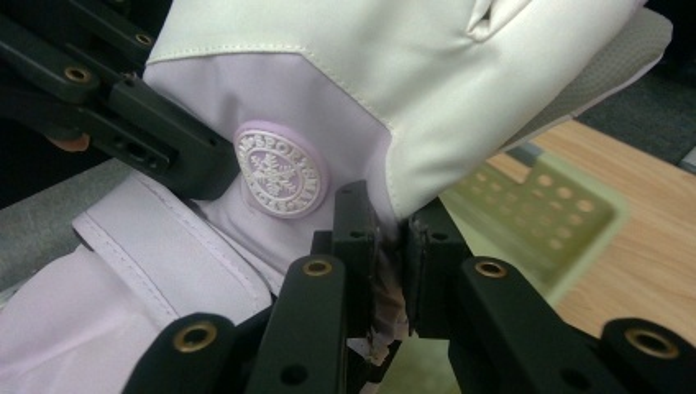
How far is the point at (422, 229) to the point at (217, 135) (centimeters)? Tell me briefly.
roughly 6.0 cm

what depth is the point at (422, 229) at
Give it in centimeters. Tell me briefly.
About 8.4 cm from the camera.

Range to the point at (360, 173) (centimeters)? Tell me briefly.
The point at (360, 173) sits about 10.1 cm away.

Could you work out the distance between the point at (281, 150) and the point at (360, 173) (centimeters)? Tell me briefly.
I get 2.3 cm.

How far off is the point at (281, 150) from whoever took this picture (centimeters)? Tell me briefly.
Looks like 9.6 cm.

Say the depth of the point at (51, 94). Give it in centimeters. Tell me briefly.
9.3 cm.

